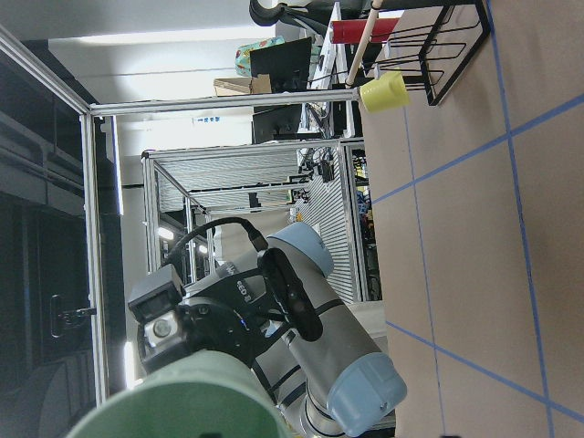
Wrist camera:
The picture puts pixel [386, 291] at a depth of 137 centimetres.
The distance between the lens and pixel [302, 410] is 52 centimetres.
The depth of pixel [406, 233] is 114 centimetres.
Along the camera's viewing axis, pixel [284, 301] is 36 centimetres out.
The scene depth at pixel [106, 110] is 137 centimetres.
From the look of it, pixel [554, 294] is 58 centimetres from the camera.
